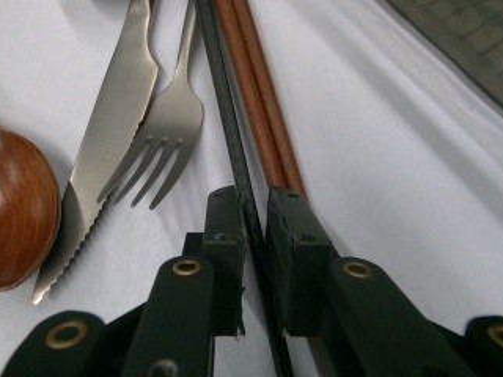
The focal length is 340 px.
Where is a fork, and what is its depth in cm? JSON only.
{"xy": [168, 132], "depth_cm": 12.6}
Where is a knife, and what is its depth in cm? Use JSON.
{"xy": [124, 95], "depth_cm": 13.2}
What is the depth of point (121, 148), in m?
0.124
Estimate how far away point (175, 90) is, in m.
0.133
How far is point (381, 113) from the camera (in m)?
0.125
